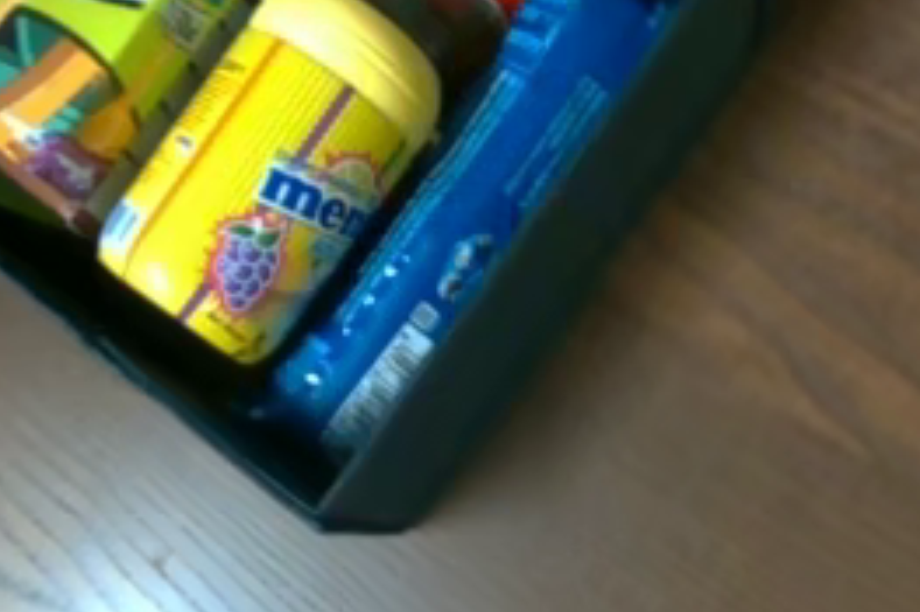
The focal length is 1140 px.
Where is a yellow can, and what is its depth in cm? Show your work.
Position in the image: (292, 145)
Edges: (172, 312), (385, 17)
Apparent size = sqrt((385 - 172)^2 + (312 - 17)^2) = 364 px
Actual size ≈ 9.1 cm
Depth = focal length * actual size / apparent size = 1140 * 9.1 / 364 = 28.5 cm
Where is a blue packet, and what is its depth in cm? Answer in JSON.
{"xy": [589, 29], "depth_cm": 30.0}
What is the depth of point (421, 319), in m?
0.300
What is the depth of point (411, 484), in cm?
31.3
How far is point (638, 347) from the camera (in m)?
0.331
